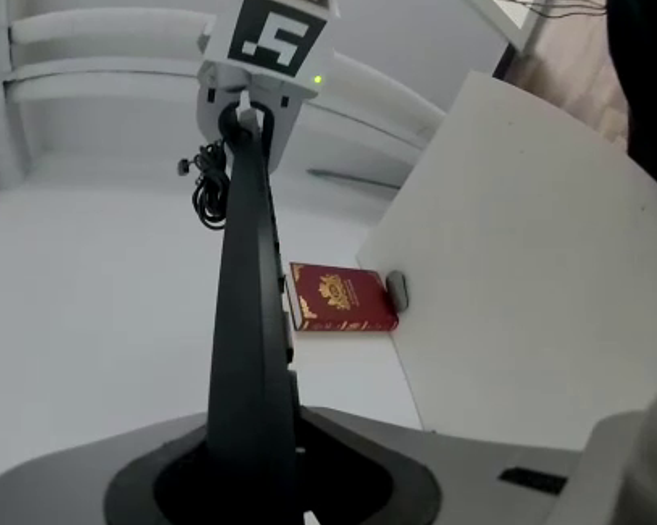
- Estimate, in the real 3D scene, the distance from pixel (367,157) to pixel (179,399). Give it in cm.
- Close to 120.9 centimetres.
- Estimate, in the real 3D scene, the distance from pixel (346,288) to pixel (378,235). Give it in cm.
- Close to 21.0 centimetres.
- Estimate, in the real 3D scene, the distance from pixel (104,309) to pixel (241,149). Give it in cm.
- Close to 45.1 centimetres.
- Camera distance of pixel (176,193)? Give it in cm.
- It's 67.4 centimetres away.
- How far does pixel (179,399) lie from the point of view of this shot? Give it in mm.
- Roughly 327 millimetres.
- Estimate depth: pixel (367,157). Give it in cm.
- Roughly 117.3 centimetres.
